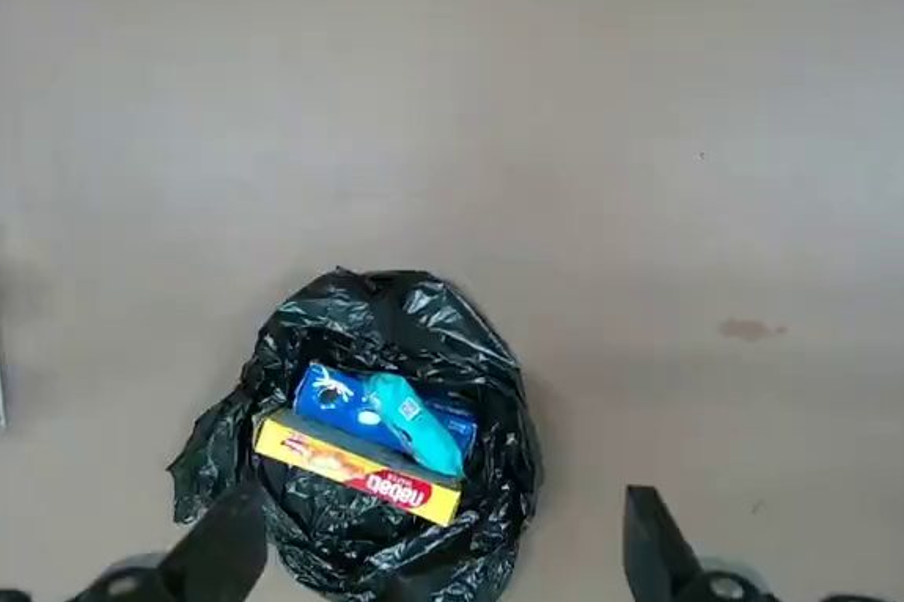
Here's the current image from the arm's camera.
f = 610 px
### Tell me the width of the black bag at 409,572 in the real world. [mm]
From the image, the width of the black bag at 409,572 is estimated at 329 mm.

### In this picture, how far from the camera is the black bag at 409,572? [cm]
Along the camera's viewing axis, the black bag at 409,572 is 64.9 cm out.

